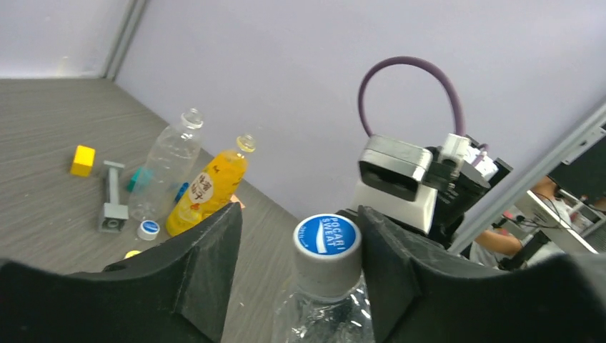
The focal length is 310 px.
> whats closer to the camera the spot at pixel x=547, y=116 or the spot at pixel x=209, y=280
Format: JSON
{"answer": "spot at pixel x=209, y=280"}
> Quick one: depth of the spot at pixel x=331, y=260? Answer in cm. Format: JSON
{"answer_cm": 12.1}
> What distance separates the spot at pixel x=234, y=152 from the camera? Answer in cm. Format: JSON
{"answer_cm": 47.6}
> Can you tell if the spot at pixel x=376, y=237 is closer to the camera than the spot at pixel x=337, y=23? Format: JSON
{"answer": true}
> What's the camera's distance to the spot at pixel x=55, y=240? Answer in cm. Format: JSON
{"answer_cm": 39.8}
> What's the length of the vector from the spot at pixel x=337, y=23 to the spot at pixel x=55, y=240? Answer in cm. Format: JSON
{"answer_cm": 66.0}
